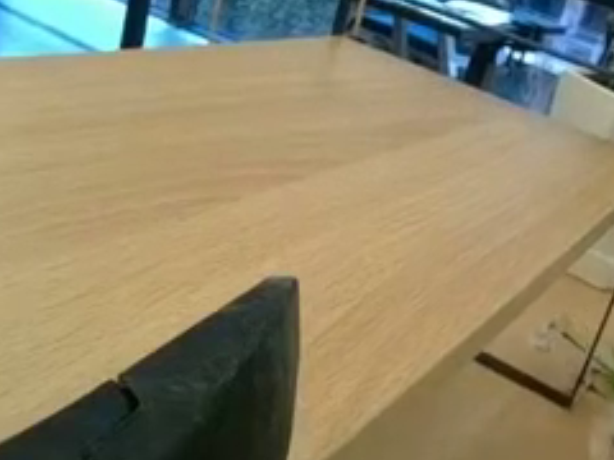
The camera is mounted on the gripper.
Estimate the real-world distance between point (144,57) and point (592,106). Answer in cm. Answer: I get 36.1 cm.
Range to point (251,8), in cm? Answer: 320.7 cm, roughly.
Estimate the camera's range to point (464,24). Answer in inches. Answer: That's 73.8 in.
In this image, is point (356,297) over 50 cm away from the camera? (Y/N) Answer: N
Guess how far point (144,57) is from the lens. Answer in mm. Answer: About 338 mm.
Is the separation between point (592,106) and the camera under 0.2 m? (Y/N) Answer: N
